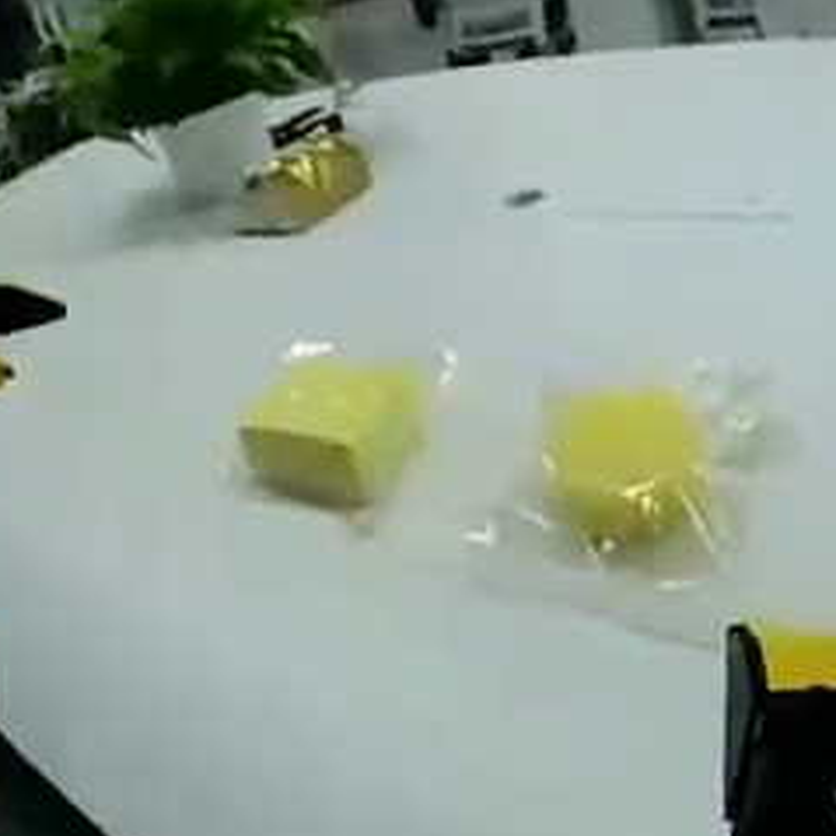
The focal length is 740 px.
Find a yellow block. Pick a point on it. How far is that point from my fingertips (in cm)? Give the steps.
Where the fingertips would meet: pixel (413, 618), depth ≈ 12.8 cm
Yellow block: pixel (334, 431), depth ≈ 38.9 cm
Ahead = object depth - fingertip depth = 38.9 - 12.8 = 26.1 cm
Right of the fingertips ≈ -2.1 cm
Down from the fingertips ≈ 0.6 cm
Total distance = √(ahead² + right² + down²) = √(26.1² + (-2.1)² + 0.6²) = 26.2 cm
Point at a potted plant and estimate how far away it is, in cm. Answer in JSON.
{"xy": [187, 57], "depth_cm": 84.8}
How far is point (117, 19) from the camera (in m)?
0.86
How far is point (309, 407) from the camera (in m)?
0.42
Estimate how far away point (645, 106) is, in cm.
83.3
